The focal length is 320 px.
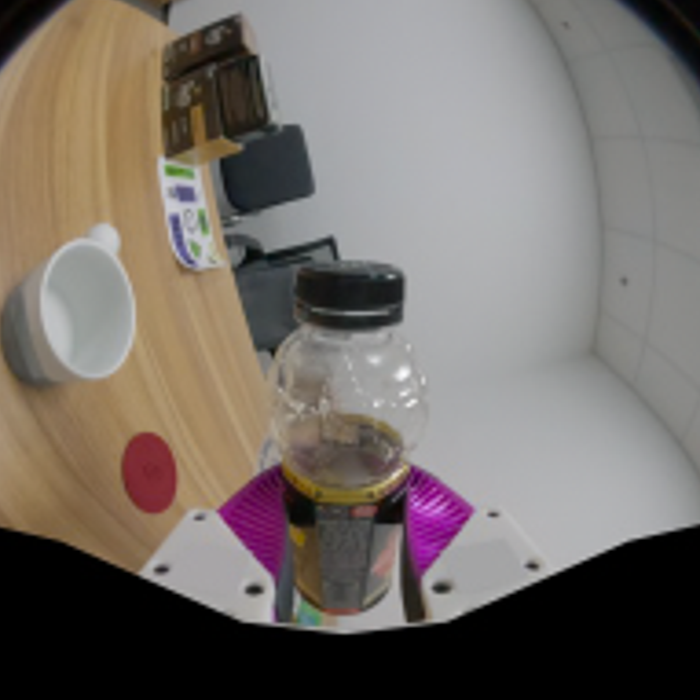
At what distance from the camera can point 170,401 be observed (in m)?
0.343

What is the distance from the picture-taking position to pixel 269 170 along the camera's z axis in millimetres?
1189

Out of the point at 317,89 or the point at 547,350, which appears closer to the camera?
the point at 317,89

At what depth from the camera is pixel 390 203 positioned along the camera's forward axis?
4.844 ft

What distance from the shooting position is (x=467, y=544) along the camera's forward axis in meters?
0.077

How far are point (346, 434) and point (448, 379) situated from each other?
75.33 inches

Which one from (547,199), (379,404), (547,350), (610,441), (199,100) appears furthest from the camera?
(547,350)

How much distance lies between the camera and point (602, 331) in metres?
1.711

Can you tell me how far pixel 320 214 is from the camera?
4.918 feet

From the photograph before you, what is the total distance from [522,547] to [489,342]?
6.261 ft

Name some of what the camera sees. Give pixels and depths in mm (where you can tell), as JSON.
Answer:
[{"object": "clear plastic bottle", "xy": [346, 419]}, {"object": "red round coaster", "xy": [155, 470], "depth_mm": 284}, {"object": "wooden bench", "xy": [45, 155]}, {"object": "black cap", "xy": [350, 295], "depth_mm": 91}, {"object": "small carton", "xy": [188, 218], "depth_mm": 425}, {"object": "white mug", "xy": [82, 302], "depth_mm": 178}]

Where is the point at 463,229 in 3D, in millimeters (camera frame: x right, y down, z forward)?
(600, -634, 1529)

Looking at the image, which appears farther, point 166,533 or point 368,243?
point 368,243

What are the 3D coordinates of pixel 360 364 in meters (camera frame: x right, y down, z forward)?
(0.003, 0.004, 0.097)

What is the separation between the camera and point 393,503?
108 millimetres

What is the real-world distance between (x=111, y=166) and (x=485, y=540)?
17.24 inches

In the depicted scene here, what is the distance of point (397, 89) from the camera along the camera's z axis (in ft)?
3.962

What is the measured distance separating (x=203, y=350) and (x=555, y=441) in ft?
5.213
